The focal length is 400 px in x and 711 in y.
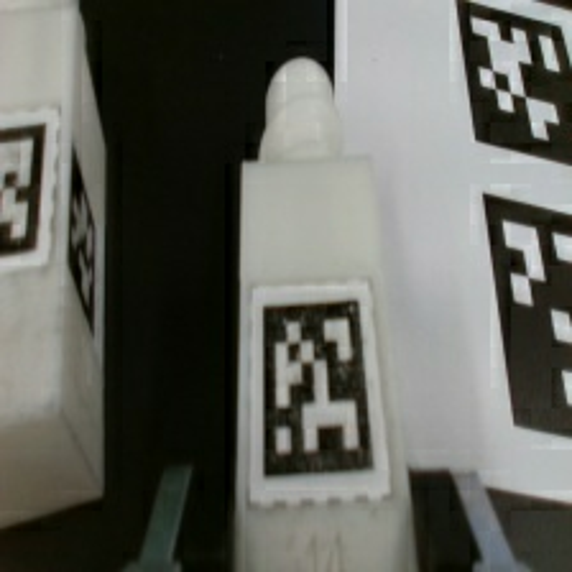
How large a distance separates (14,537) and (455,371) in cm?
11.5

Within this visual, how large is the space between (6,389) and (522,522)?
12.0 centimetres

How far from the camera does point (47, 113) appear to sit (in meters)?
0.092

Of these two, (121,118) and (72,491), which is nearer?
(72,491)

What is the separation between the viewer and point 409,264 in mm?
128

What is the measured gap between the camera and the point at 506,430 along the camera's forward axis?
0.374ft

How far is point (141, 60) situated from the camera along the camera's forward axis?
142 millimetres

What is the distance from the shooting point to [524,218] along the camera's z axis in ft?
0.459

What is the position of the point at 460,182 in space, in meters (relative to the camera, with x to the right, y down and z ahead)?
(0.060, -0.019, 0.142)

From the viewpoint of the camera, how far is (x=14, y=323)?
0.249 feet

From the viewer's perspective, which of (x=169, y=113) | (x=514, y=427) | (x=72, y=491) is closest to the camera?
(x=72, y=491)

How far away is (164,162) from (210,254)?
25 millimetres

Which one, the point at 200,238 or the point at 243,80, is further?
the point at 243,80

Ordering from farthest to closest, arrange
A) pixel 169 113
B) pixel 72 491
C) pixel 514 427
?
pixel 169 113
pixel 514 427
pixel 72 491

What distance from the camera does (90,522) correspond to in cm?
9.4

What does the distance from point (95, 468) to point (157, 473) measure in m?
0.014

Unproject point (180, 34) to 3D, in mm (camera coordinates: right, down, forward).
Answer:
(-40, -51, 149)

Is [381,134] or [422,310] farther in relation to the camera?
[381,134]

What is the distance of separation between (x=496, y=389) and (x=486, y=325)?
0.039 feet

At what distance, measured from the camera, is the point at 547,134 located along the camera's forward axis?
155mm

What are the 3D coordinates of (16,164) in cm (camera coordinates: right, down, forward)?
(-5.9, -1.4, 8.7)

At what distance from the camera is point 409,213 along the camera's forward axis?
0.442 ft

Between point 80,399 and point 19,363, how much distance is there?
13 millimetres
